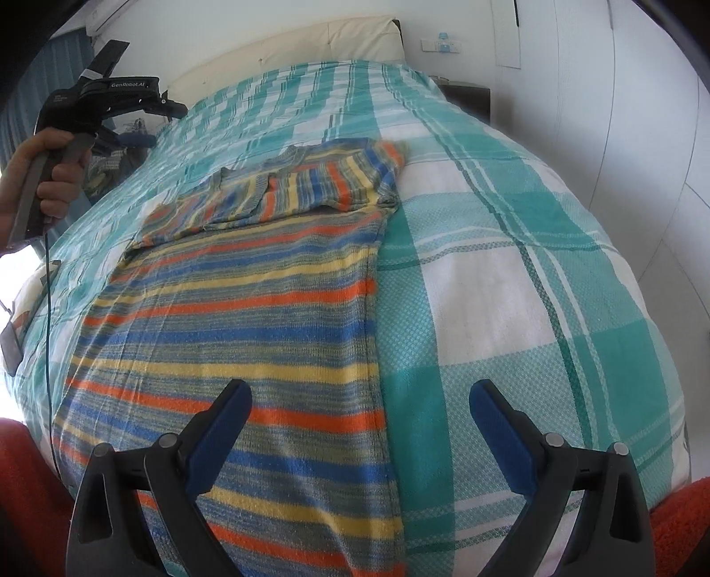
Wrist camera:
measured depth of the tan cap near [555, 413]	Not found.
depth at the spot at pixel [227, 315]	0.186 m.
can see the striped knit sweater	Yes.
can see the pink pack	No.
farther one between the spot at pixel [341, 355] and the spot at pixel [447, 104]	The spot at pixel [447, 104].
